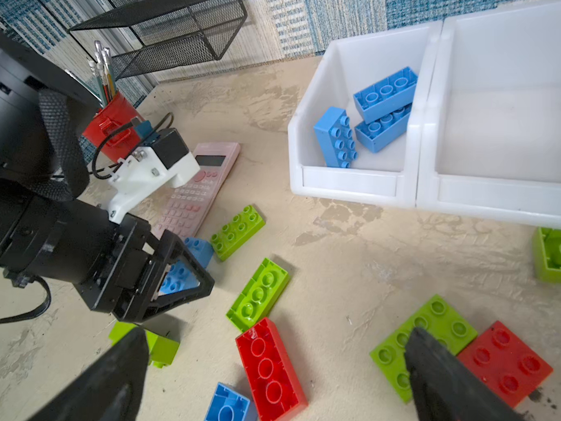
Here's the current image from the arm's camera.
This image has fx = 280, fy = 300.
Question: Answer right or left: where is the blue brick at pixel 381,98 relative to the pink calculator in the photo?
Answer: right

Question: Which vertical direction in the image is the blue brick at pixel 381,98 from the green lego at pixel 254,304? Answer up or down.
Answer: up

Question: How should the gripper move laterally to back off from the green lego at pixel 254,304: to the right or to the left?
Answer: right

